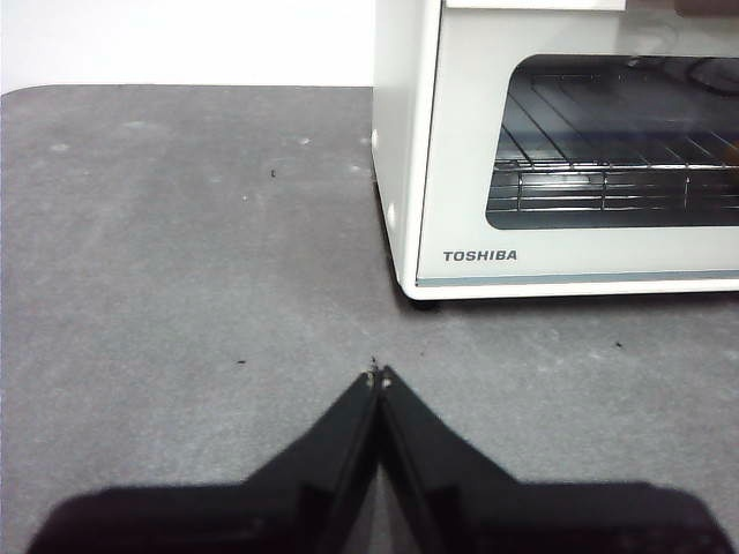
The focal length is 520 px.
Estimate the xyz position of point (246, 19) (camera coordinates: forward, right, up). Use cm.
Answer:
(65.5, -16.4, 32.2)

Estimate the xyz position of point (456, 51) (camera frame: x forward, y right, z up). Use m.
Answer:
(0.209, 0.031, 0.090)

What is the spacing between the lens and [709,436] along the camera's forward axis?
0.837ft

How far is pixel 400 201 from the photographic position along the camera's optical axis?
0.291 m

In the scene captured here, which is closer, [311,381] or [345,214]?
[311,381]

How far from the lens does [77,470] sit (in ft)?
0.756

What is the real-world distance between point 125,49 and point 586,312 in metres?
0.636

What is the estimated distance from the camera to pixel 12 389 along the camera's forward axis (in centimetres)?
26.5

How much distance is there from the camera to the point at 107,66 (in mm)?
670

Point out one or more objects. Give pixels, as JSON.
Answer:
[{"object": "oven", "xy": [554, 151]}]

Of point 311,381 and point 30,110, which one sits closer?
point 311,381

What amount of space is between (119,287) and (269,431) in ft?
0.512

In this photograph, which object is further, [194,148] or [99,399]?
[194,148]

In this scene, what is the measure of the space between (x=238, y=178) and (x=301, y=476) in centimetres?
42.2

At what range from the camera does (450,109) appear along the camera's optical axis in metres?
0.223

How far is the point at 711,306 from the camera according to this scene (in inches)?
13.28

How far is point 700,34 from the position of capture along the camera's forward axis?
8.77 inches

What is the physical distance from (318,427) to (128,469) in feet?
0.579
